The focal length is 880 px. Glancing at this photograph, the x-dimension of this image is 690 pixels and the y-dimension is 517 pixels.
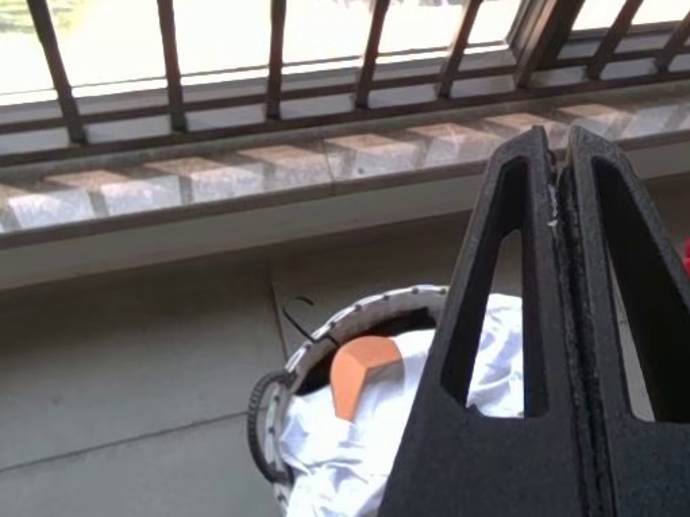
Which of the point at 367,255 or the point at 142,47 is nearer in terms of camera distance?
the point at 142,47

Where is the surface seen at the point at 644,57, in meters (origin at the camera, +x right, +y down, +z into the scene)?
(0.485, -0.328, 1.354)

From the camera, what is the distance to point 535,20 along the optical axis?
1.22 m

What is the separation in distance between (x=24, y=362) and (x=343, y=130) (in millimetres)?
578

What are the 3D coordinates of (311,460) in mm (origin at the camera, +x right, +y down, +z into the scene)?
(-36, 238, 1081)

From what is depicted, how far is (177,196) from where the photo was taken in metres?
1.19

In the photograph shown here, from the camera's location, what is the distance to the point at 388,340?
1126 millimetres

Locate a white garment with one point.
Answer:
[369,452]

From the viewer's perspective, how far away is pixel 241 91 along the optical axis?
46.40 inches

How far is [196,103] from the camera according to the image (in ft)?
3.85

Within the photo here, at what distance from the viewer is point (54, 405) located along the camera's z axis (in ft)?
4.44

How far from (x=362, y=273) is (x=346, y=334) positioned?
362 mm

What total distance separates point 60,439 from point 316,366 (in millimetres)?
436

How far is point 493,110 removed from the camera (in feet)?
4.25

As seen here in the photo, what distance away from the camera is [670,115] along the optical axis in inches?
53.93

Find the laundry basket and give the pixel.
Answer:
(288, 371)

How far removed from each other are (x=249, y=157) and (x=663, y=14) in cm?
66.5
